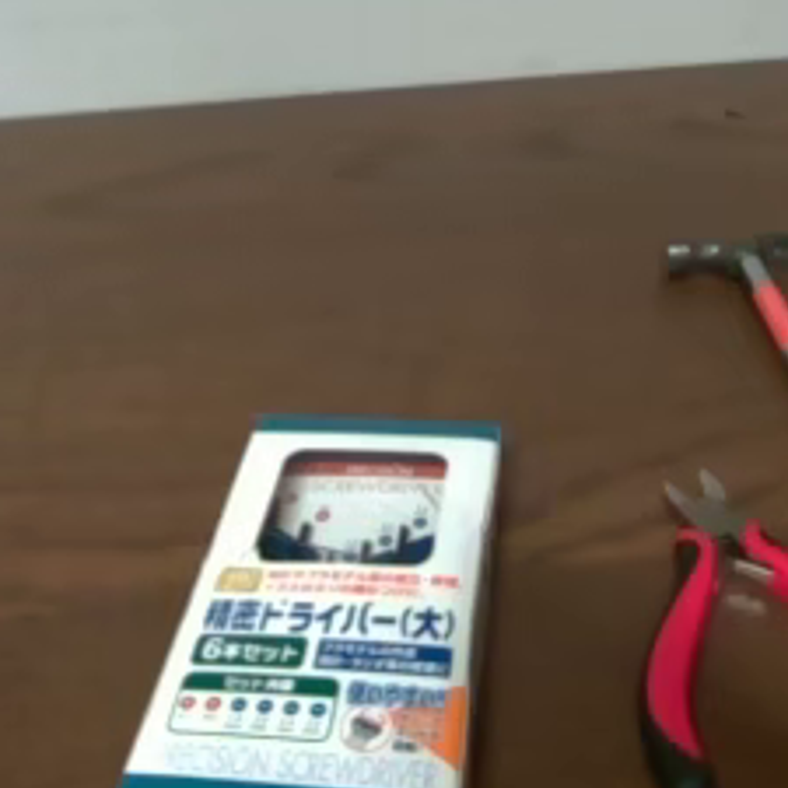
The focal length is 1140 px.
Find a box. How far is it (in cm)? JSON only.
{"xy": [299, 744], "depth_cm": 25.4}
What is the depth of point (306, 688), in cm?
26.6
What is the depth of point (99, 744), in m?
0.282
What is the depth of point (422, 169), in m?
0.536
